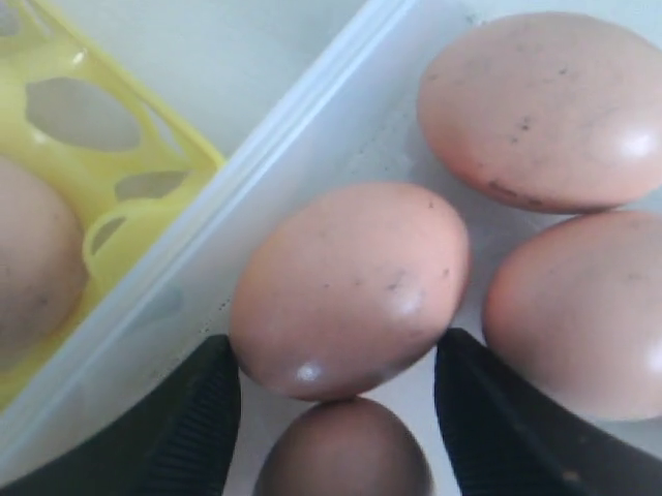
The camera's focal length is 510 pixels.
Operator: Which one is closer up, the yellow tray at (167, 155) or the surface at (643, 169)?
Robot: Closer: the surface at (643, 169)
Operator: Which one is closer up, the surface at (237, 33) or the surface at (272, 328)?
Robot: Closer: the surface at (272, 328)
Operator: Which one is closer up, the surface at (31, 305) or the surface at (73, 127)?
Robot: Closer: the surface at (31, 305)
